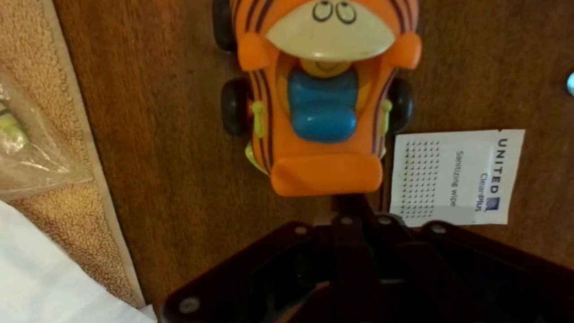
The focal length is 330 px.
Need depth of the desk at (x=156, y=134) from the camera. Measure in cm. Digits only. Answer: 18.9
Need depth of point (x=134, y=22) from the camera. Measure in cm. Digits only. Answer: 17.1
Need depth of point (x=523, y=176) from the camera. Measure in cm. Digits only. Answer: 21.1
